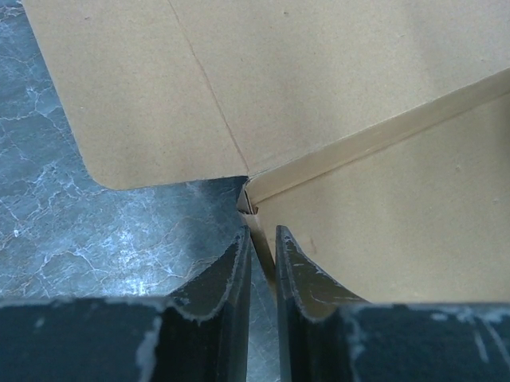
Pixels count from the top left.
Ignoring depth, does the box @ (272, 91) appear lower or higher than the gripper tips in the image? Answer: Higher.
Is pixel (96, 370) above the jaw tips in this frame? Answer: Nope.
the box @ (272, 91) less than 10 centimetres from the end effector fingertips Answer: Yep.
